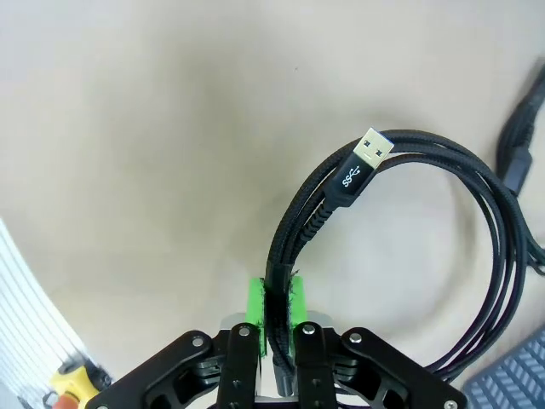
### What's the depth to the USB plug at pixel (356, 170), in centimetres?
11.9 centimetres

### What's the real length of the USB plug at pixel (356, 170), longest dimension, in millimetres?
37 millimetres

